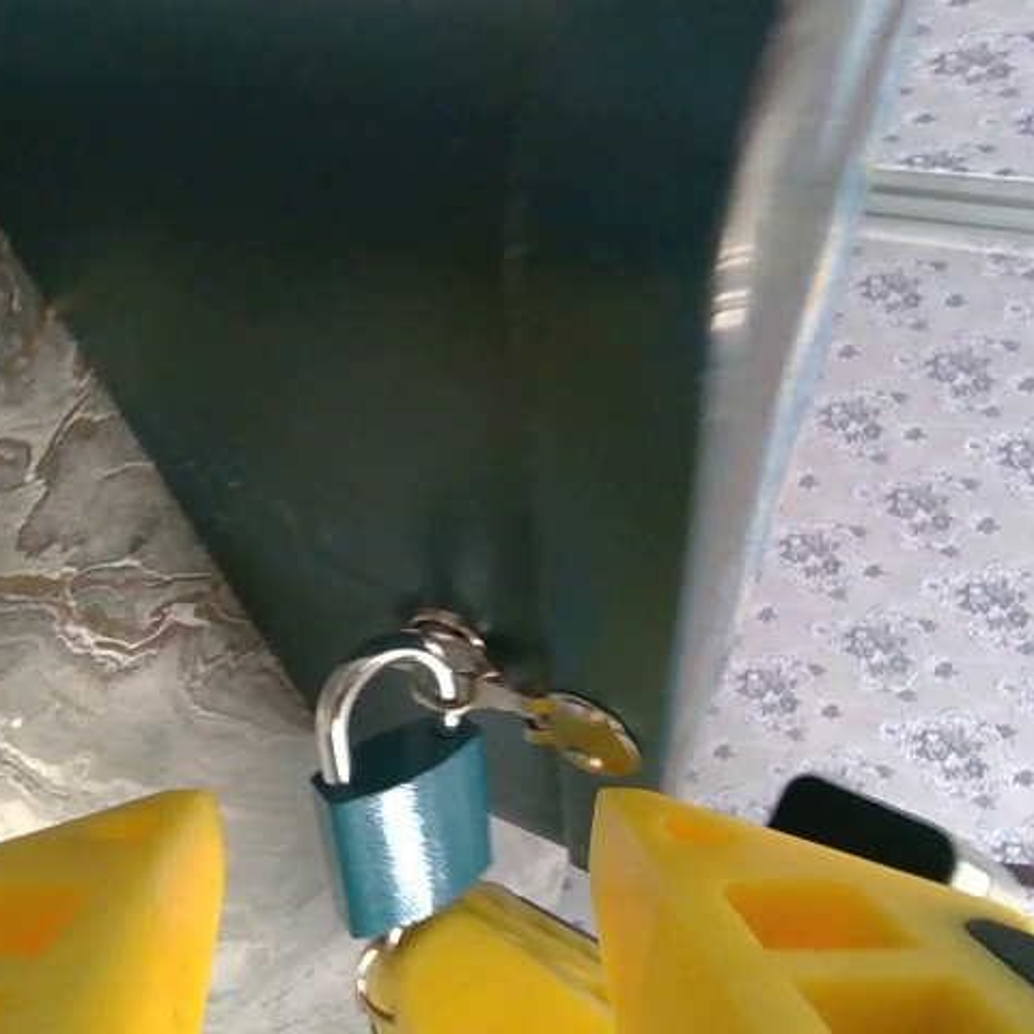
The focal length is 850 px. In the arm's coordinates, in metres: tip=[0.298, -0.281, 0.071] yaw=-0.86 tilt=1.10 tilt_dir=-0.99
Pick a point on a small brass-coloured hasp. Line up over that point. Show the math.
Small brass-coloured hasp: at (567, 727)
Where the gripper would land: (56, 683)
Error right in the picture ≈ 0.029 m
Error up in the picture ≈ -0.005 m
Picture right, in the arm's axes = (cos(yaw), sin(yaw)) = (cos(-0.86), sin(-0.86)) = (0.652, -0.758)
Picture up, in the arm's axes = (-sin(yaw), cos(yaw)) = (0.758, 0.652)
Move = error right × picture right + error up × picture up = 0.029 × (0.652, -0.758) + (-0.005) × (0.758, 0.652) = (0.015, -0.025) m
Target = tip + move = (0.298, -0.281) + (0.015, -0.025) = (0.313, -0.306) m
Distance to move = √(0.015² + (-0.025)²) = 0.029 m
Lined up before the move (within 0.02 m)? 0.029 ≥ 0.02, so no
